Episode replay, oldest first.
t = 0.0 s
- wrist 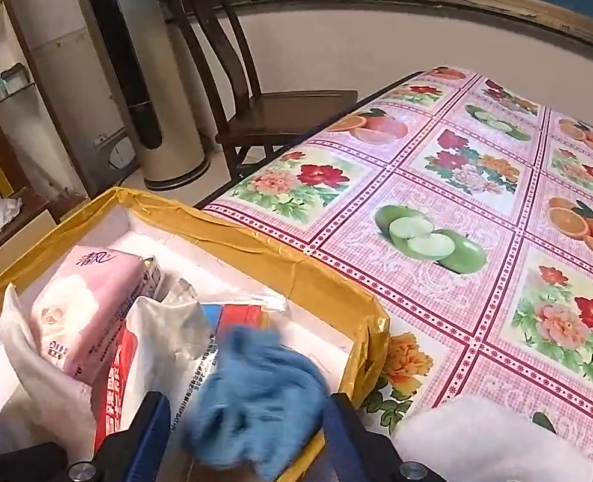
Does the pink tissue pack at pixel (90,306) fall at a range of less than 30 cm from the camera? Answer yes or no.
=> yes
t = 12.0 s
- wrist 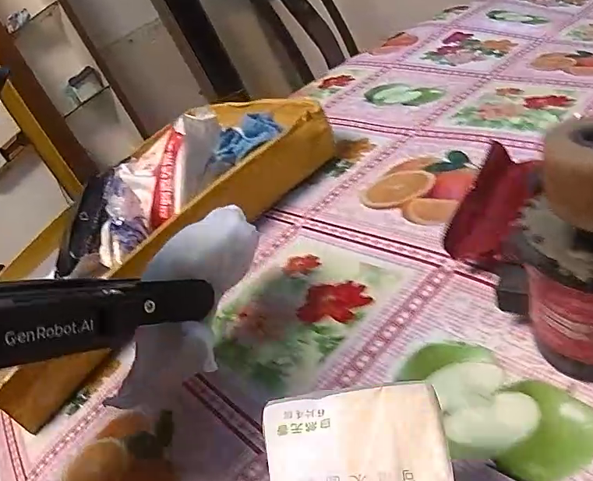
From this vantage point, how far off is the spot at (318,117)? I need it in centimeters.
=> 37 cm
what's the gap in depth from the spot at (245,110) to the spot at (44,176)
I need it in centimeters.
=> 151 cm
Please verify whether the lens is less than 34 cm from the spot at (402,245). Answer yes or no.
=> yes
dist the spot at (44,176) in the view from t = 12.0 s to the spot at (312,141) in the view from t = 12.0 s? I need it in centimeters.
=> 200 cm
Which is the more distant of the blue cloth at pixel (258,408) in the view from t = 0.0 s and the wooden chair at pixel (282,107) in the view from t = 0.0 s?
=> the wooden chair
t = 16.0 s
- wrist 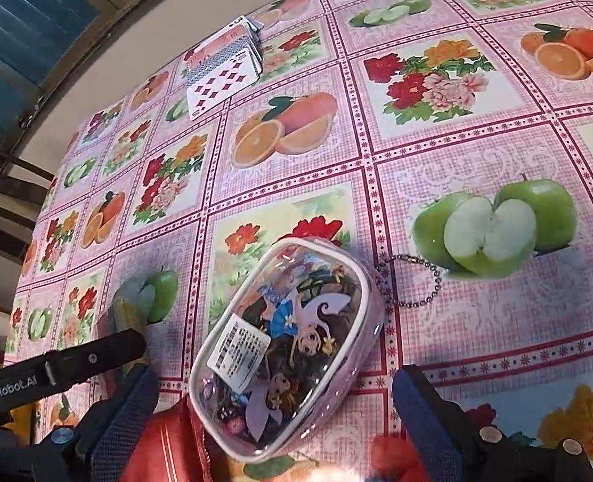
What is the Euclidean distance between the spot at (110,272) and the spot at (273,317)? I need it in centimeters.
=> 22 cm
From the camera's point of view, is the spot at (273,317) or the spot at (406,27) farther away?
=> the spot at (406,27)
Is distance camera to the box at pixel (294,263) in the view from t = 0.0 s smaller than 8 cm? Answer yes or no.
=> no
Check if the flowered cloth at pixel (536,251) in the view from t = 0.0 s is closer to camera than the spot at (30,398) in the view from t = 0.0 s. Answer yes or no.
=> no
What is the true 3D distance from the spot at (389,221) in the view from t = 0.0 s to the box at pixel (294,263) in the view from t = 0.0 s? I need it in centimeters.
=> 11 cm
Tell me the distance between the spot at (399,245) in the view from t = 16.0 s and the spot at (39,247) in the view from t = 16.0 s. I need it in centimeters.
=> 52 cm
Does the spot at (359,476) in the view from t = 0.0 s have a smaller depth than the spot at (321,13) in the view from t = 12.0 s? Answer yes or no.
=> yes
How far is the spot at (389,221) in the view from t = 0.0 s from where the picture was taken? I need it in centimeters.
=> 27 cm
